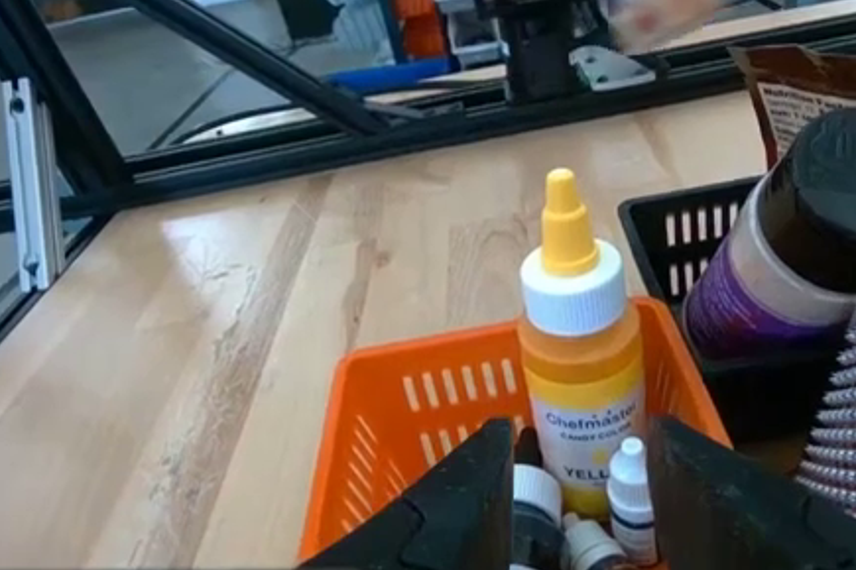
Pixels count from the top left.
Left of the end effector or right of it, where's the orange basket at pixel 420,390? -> Left.
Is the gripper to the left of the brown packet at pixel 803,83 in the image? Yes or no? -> Yes.
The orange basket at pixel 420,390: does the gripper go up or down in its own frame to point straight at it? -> Down.
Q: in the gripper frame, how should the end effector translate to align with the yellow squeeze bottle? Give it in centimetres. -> Right by 0.6cm and up by 0.2cm.
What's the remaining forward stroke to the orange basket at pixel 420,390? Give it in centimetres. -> 10.9cm.
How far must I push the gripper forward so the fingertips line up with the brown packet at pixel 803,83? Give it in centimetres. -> 12.3cm.
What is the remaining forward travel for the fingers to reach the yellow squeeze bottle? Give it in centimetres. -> 5.9cm.
